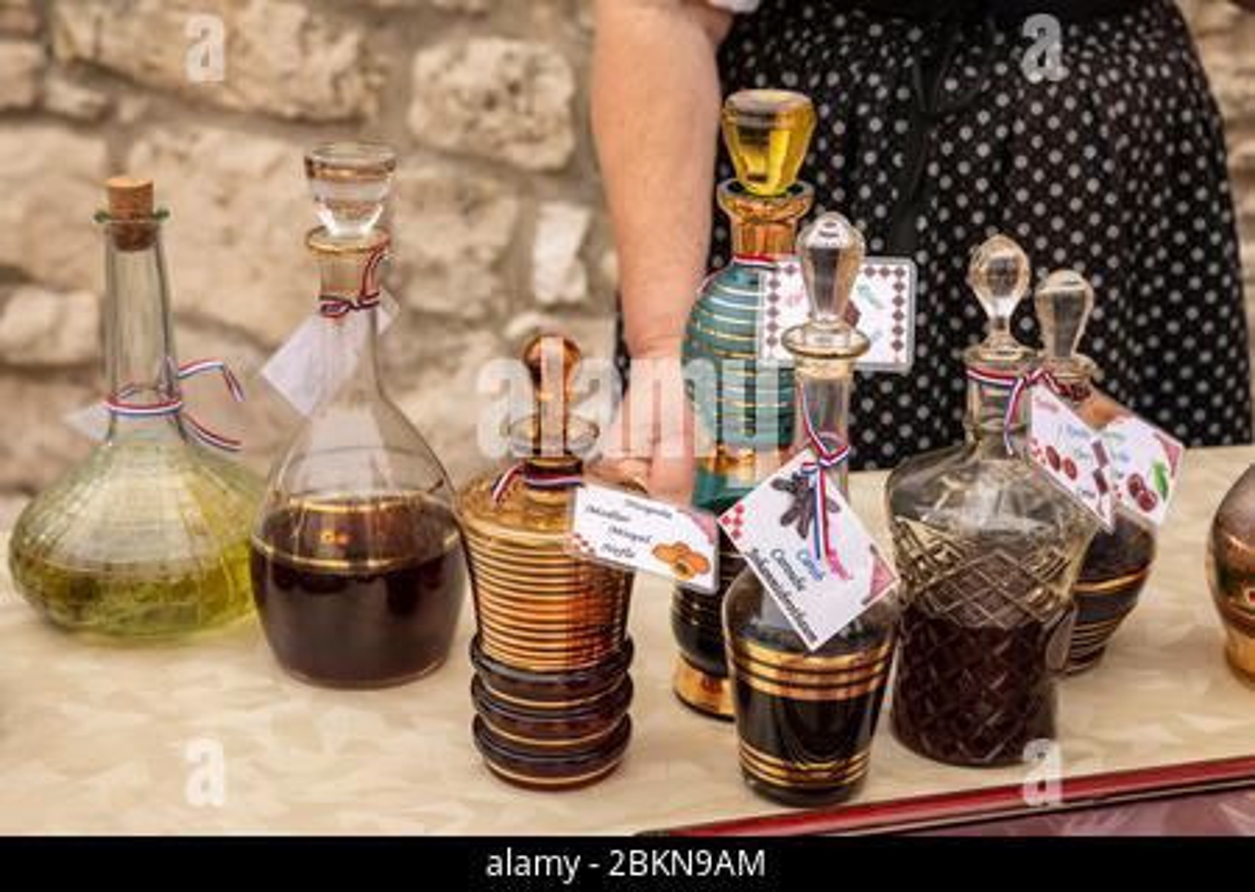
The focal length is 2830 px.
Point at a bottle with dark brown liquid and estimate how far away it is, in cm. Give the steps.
Location: (765, 650)
Endpoints: (799, 801), (832, 216)
Apparent span = sqrt((832 - 799)**2 + (801 - 216)**2) = 586 px
Real span ~ 28.5 cm
Distance = focal length * real span / apparent span = 2830 * 28.5 / 586 = 137.6 cm
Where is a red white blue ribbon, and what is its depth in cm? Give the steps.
Location: (818, 469)
Endpoints: (801, 386), (840, 578)
Apparent span = sqrt((840 - 801)**2 + (578 - 386)**2) = 196 px
Real span ~ 9.4 cm
Distance = focal length * real span / apparent span = 2830 * 9.4 / 196 = 135.7 cm
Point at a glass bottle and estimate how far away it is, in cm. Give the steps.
Location: (734, 358)
Endpoints: (695, 709), (773, 90)
Apparent span = sqrt((773 - 695)**2 + (709 - 90)**2) = 624 px
Real span ~ 32.0 cm
Distance = focal length * real span / apparent span = 2830 * 32.0 / 624 = 145.1 cm
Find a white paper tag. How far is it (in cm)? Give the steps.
Location: (796, 561)
Endpoints: (757, 489), (857, 617)
Apparent span = sqrt((857 - 757)**2 + (617 - 489)**2) = 162 px
Real span ~ 7.8 cm
Distance = focal length * real span / apparent span = 2830 * 7.8 / 162 = 136.3 cm
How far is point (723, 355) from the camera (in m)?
1.451
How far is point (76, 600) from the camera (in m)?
1.563
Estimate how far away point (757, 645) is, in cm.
136.8
